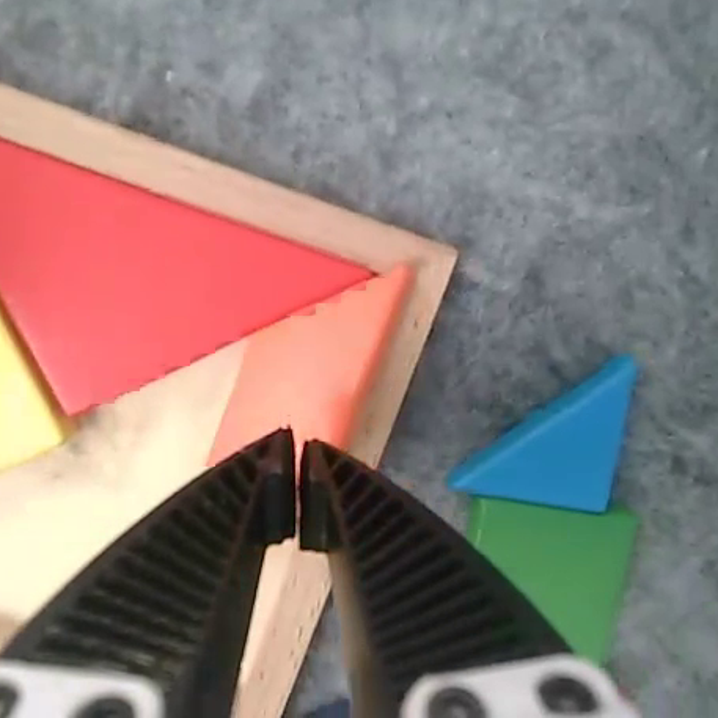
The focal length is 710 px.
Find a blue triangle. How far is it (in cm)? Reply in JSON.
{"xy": [553, 443], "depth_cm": 15.1}
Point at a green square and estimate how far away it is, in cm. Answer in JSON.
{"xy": [553, 567], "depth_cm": 15.7}
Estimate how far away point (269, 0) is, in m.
0.144
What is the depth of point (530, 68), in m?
0.146
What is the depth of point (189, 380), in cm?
14.9
